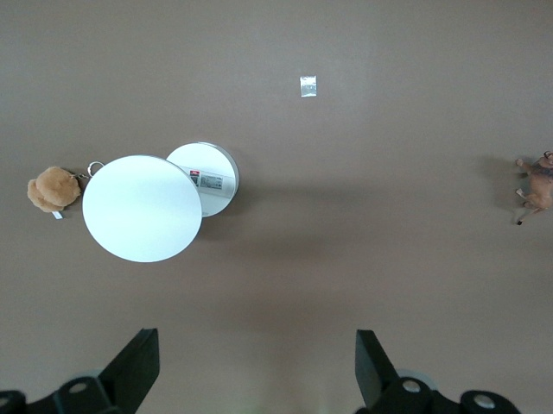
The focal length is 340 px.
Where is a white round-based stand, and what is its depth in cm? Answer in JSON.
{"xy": [206, 163], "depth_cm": 51.7}
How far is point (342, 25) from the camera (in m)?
0.490
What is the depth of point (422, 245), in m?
0.576
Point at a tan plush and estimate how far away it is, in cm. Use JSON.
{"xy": [54, 190], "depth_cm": 53.1}
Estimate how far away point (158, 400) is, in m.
0.672
